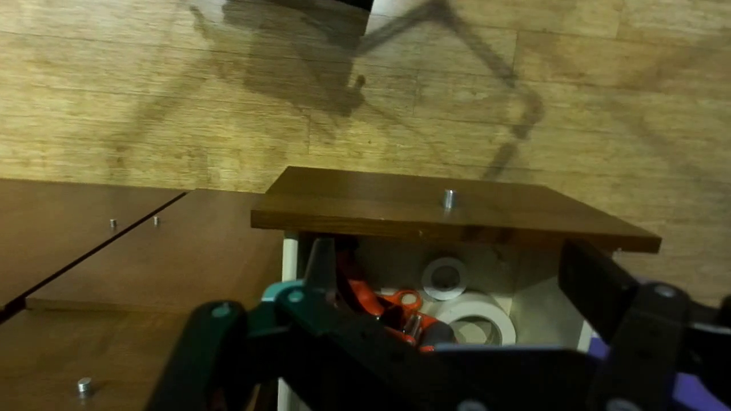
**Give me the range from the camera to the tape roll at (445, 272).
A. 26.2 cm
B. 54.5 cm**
B. 54.5 cm

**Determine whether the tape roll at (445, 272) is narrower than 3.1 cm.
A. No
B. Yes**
A. No

